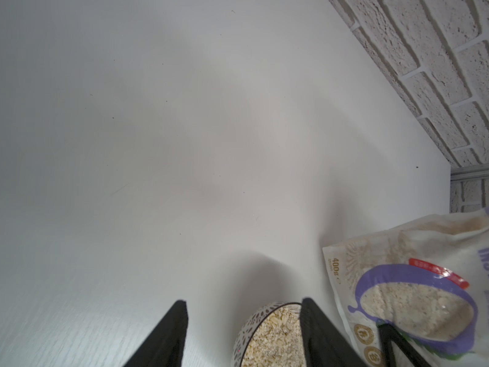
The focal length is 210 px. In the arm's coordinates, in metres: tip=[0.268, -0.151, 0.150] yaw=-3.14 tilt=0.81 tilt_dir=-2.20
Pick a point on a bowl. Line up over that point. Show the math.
Bowl: pixel (257, 317)
Spot straight below the gripper: (177, 259)
Offset right in the picture ≈ 0.068 m
Offset up in the picture ≈ -0.051 m
Picture right, in the arm's axes = (cos(yaw), sin(yaw)) = (cos(-3.14), sin(-3.14)) = (-1.000, -0.002)
Picture up, in the arm's axes = (-sin(yaw), cos(yaw)) = (0.002, -1.000)
Move = offset right * picture right + offset up * picture up = 0.068 * (-1.000, -0.002) + (-0.051) * (0.002, -1.000) = (-0.068, 0.051) m
Goal = tip + move = (0.268, -0.151) + (-0.068, 0.051) = (0.200, -0.100) m
Distance to move = sqrt((-0.068)^2 + 0.051^2) = 0.085 m
Lined up before moving (within 0.02 m)? 0.085 >= 0.02, so no
